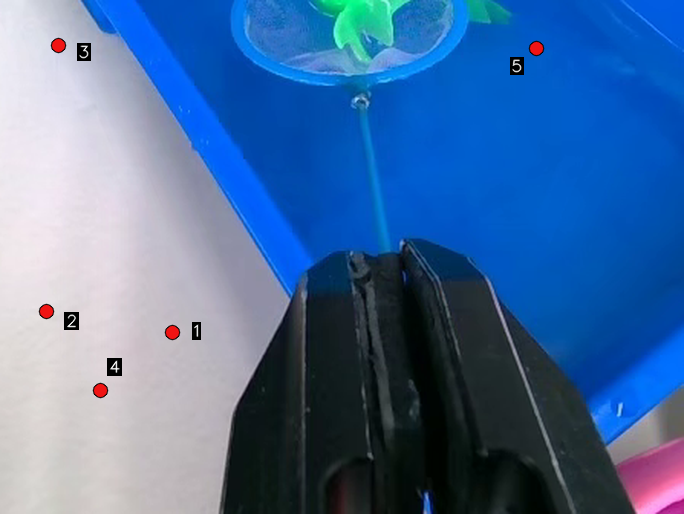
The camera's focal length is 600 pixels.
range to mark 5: 229 mm
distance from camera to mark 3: 262 mm
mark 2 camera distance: 221 mm
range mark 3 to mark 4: 156 mm
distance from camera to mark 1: 215 mm
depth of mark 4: 210 mm
